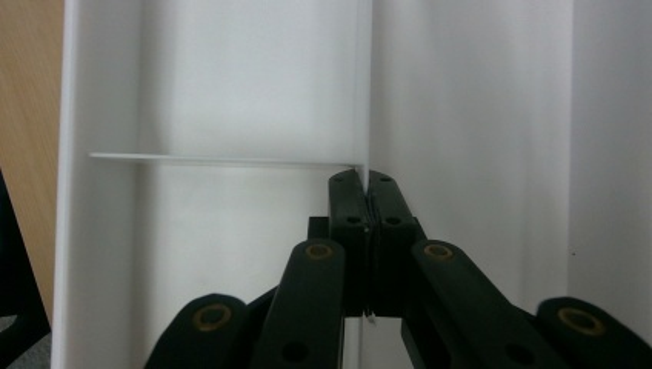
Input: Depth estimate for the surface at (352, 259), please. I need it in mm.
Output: 83 millimeters
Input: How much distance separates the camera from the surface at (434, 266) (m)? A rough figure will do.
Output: 0.07 meters
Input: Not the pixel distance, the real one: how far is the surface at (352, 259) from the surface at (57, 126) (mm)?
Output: 262 millimeters
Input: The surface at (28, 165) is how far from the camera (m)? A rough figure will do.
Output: 0.24 meters
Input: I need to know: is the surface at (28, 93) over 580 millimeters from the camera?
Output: no
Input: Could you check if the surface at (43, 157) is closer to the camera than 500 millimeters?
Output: yes
